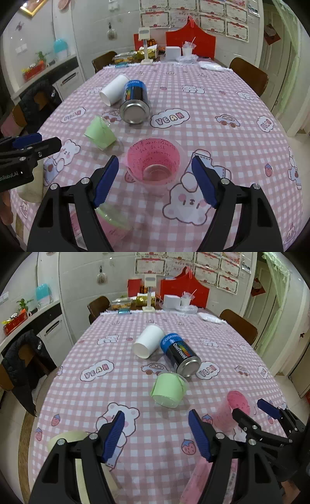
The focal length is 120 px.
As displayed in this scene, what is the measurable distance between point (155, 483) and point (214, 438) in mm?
146

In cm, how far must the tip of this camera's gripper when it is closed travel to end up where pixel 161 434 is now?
9.0

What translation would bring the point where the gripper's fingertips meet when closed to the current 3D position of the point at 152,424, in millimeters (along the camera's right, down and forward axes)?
(-6, 44, 79)

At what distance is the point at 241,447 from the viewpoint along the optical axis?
2.46 inches

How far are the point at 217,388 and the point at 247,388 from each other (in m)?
0.12

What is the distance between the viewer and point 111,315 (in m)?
0.55

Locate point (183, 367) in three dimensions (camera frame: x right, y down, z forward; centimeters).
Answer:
(6.0, -3.0, 25.0)

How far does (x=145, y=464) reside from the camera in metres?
0.16

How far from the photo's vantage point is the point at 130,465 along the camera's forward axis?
0.517 ft

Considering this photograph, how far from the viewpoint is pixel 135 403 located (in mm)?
234

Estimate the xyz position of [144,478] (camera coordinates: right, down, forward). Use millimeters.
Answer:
(-18, 155, 145)

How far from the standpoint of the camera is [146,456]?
0.17 meters

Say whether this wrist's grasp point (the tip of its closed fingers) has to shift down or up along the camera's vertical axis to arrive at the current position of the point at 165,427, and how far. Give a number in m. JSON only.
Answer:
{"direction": "down", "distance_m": 0.048}

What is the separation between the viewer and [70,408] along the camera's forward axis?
0.682 feet

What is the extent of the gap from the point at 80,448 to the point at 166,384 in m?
0.17

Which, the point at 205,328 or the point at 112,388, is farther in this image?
the point at 205,328

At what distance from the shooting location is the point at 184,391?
0.689ft

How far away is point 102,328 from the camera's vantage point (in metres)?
0.44

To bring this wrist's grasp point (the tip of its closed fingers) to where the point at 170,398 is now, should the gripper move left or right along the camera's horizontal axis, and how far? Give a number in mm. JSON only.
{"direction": "right", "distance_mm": 23}

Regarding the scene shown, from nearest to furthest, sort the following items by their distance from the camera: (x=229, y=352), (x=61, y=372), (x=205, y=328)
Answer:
(x=61, y=372) < (x=229, y=352) < (x=205, y=328)

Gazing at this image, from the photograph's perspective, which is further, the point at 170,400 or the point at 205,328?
the point at 205,328

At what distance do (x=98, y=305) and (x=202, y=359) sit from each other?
759 mm

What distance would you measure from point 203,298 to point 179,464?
3.715 ft

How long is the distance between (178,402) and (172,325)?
410 millimetres

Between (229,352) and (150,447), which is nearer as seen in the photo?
(150,447)

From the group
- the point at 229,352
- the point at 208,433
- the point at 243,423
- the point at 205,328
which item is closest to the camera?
the point at 208,433

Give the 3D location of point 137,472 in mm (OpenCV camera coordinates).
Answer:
(-30, 146, 151)
